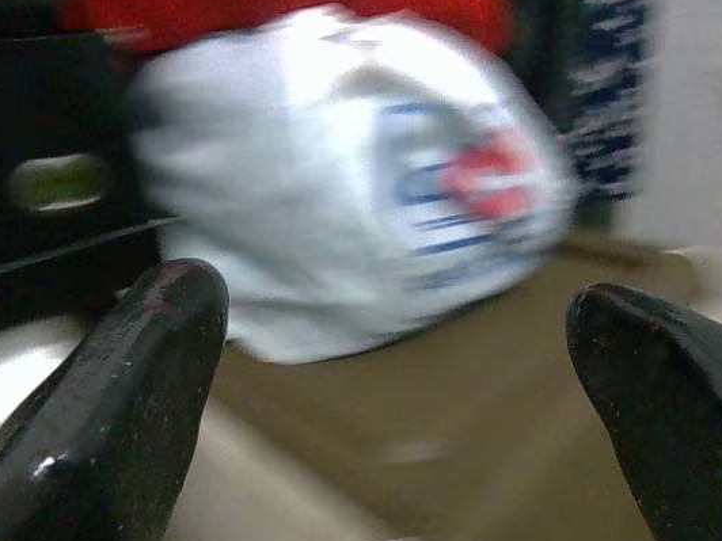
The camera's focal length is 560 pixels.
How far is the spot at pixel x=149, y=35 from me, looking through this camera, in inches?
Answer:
14.4 inches
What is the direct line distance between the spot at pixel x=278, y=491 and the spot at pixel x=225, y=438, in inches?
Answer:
1.7 inches
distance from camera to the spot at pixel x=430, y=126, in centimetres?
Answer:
35.3 centimetres
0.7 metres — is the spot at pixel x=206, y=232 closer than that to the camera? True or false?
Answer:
true
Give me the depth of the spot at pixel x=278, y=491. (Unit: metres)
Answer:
0.254 metres
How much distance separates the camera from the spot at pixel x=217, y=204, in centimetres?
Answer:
34.5 centimetres
